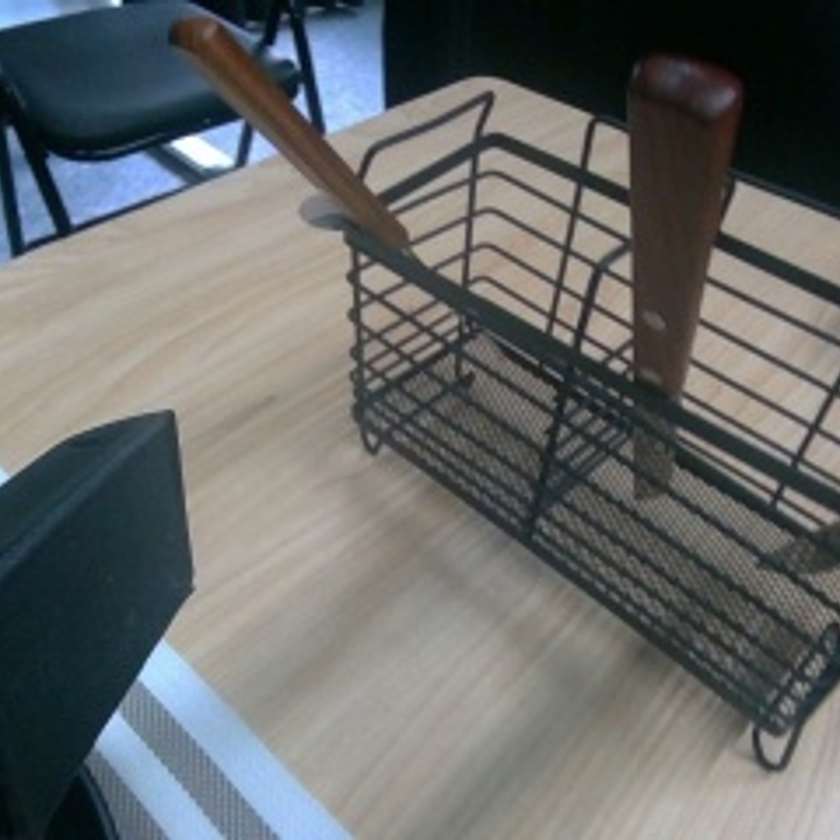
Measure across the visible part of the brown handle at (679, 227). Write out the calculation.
Real size ≈ 1.6 cm
Edges: (631, 227), (719, 227)
Apparent size = 719 − 631 = 88 px
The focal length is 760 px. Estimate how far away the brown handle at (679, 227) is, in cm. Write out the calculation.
Distance = focal length × real size ÷ apparent size = 760 × 1.6 ÷ 88 = 13.8 cm
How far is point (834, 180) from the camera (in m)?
1.254
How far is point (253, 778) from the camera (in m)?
0.243
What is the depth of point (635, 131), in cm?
12.2
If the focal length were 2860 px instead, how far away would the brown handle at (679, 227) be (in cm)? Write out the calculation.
Distance = focal length × real size ÷ apparent size = 2860 × 1.6 ÷ 88 = 52.0 cm
